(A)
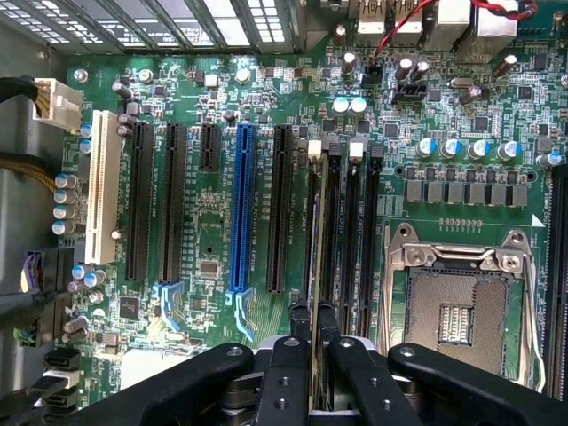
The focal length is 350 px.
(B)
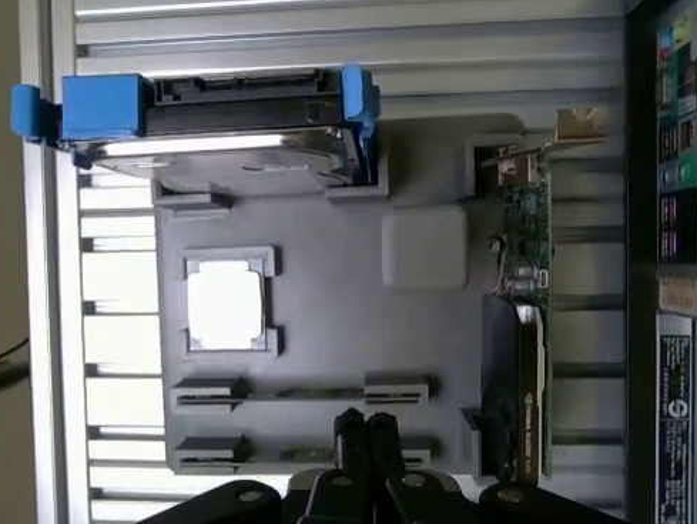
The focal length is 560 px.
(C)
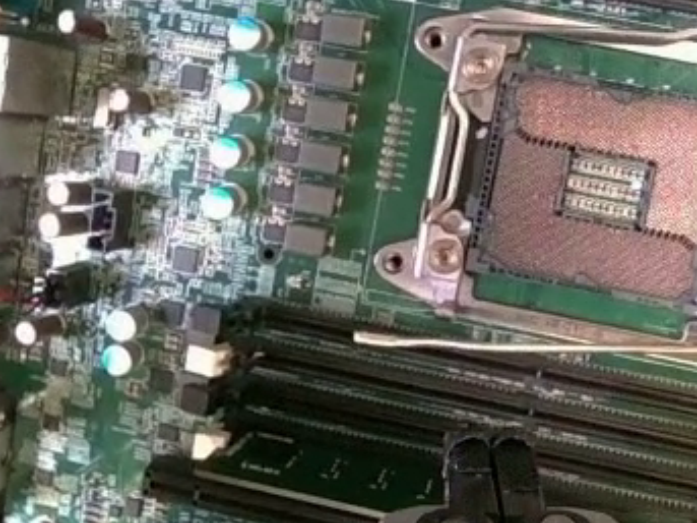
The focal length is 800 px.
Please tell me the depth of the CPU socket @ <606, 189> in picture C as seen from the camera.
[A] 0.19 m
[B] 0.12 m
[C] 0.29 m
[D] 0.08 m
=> A
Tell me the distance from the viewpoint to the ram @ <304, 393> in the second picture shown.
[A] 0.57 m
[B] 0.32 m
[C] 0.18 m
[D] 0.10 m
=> B
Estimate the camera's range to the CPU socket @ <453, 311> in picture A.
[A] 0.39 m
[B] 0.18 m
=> B
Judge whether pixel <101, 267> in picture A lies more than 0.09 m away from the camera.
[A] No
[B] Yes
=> B
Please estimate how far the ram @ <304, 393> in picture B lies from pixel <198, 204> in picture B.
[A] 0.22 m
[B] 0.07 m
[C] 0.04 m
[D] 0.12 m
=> D
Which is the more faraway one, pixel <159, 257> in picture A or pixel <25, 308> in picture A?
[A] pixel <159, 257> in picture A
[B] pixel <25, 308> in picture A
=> A
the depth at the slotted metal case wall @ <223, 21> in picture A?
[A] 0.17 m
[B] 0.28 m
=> A
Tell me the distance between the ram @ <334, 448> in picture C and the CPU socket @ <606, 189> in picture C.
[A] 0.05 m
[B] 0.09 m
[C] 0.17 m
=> B
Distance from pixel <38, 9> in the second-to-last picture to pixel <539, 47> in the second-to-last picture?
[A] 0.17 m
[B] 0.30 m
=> B
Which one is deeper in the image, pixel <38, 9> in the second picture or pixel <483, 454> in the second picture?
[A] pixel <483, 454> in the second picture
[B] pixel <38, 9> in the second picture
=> B
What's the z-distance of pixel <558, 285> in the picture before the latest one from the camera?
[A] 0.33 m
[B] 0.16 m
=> A
